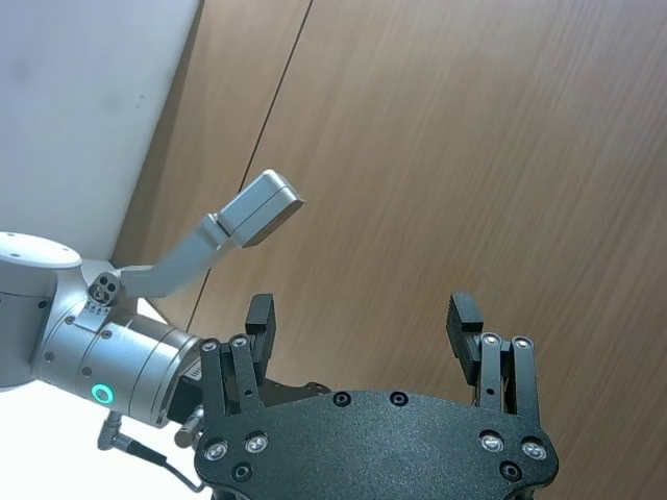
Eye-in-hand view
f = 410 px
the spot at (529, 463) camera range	9.9cm
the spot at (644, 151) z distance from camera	43.2cm
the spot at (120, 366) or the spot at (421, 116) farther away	The spot at (421, 116)
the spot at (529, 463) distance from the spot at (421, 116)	57.7cm
